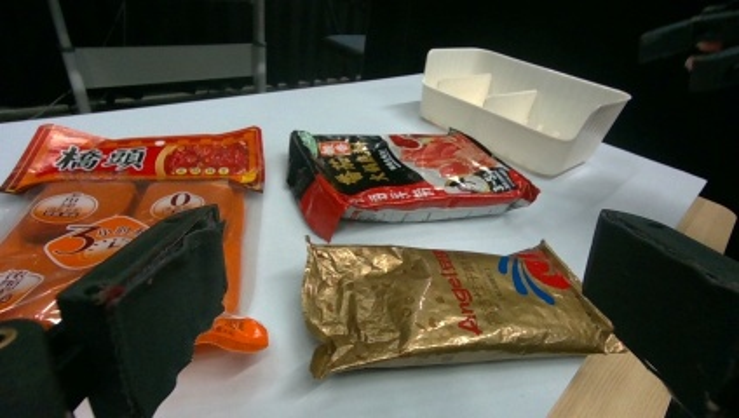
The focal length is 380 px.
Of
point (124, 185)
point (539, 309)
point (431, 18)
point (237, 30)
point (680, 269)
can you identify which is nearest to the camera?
point (680, 269)

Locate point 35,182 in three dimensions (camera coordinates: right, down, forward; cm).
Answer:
(-25.0, -2.0, 28.2)

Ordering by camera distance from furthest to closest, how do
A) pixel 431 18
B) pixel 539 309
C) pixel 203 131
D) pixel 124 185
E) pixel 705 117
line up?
pixel 431 18 > pixel 705 117 > pixel 203 131 > pixel 124 185 > pixel 539 309

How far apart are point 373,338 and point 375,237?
0.377 feet

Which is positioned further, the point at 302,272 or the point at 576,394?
the point at 302,272

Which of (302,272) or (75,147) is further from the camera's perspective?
(75,147)

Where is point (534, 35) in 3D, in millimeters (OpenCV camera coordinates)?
(380, -395, 856)

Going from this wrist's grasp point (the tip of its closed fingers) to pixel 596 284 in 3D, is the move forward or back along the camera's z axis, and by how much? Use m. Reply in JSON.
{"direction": "back", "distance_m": 0.031}

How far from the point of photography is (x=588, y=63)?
739mm

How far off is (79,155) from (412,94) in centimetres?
48.0

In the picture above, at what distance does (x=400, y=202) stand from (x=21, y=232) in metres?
0.249

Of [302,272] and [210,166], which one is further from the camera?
[210,166]

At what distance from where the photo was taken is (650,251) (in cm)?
6.8

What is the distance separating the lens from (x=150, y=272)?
0.063 metres

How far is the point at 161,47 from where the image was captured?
1545 millimetres

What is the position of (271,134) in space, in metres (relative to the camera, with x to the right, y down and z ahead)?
(-0.111, -0.084, 0.433)

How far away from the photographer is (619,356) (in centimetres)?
23.2

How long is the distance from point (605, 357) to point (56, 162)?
0.429 meters

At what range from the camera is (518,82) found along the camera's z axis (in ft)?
1.774

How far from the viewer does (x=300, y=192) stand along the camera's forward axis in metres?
0.320

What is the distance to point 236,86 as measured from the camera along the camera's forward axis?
226.8cm

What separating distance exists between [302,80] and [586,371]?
2.711m

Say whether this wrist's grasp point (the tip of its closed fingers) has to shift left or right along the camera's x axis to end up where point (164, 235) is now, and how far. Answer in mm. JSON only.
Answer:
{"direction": "left", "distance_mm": 49}

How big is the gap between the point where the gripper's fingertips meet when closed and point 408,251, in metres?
0.136

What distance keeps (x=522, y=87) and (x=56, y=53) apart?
207.0 cm

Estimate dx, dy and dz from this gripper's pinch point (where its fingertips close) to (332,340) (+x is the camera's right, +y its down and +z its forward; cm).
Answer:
(-2.9, 6.1, 8.1)

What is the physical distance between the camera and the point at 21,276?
19.3 centimetres
